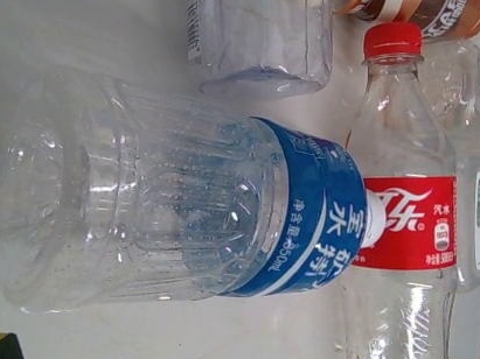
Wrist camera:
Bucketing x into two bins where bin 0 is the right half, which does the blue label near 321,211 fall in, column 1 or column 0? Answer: column 0
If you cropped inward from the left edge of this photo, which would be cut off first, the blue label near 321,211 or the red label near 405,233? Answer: the blue label
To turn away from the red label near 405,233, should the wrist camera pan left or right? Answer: left
